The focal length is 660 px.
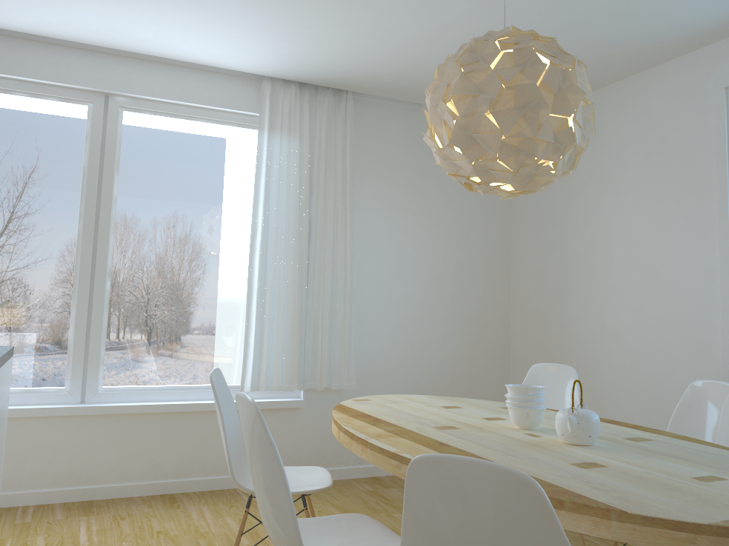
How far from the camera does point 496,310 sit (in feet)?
16.9

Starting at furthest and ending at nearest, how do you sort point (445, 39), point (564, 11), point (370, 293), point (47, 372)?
point (370, 293), point (47, 372), point (445, 39), point (564, 11)

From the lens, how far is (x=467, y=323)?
5037 millimetres

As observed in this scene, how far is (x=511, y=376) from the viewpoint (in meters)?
5.17

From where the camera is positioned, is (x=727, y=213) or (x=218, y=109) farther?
(x=218, y=109)

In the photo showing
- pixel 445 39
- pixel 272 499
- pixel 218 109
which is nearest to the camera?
pixel 272 499

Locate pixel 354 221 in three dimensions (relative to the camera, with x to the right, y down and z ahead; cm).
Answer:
(-7, -37, 468)

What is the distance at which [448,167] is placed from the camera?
2416 mm

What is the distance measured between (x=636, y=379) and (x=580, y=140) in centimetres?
226

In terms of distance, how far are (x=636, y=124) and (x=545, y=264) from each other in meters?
1.21

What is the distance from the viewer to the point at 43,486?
3828 mm

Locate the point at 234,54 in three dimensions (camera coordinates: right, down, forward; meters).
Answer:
(-0.80, -1.35, 3.99)

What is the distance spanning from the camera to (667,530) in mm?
1435

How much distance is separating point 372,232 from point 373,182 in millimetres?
371

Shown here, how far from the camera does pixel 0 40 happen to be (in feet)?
12.5

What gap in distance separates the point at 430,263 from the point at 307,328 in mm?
1104

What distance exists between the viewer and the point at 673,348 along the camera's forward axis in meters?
3.80

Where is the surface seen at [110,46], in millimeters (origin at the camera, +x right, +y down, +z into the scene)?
(-1549, -1380, 3936)

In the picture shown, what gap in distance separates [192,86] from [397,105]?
151 cm

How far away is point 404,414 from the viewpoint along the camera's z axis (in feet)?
9.03

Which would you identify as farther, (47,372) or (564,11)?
(47,372)

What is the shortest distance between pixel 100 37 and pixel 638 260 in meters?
3.51

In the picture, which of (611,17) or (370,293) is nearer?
(611,17)
